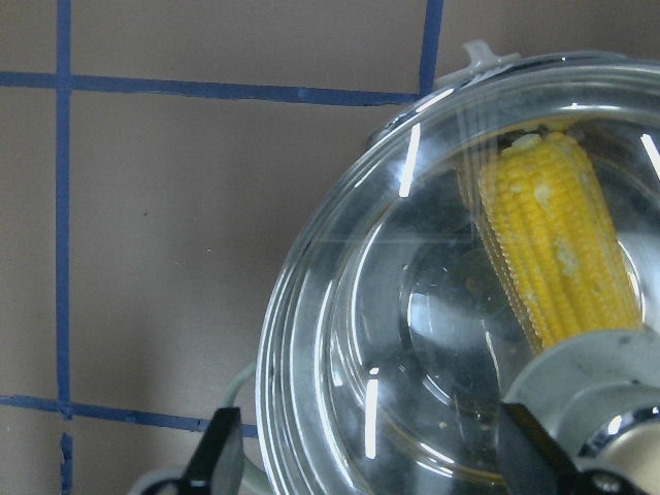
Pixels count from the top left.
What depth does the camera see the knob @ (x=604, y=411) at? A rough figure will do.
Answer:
around 131 millimetres
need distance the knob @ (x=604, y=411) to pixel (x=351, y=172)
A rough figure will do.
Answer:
around 111 millimetres
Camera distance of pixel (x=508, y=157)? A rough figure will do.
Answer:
around 218 millimetres
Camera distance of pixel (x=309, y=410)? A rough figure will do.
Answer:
around 202 millimetres
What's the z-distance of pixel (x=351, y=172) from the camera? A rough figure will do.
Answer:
around 180 millimetres
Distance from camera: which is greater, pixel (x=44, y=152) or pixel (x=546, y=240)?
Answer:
pixel (x=44, y=152)
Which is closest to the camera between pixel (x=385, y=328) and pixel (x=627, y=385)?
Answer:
pixel (x=627, y=385)
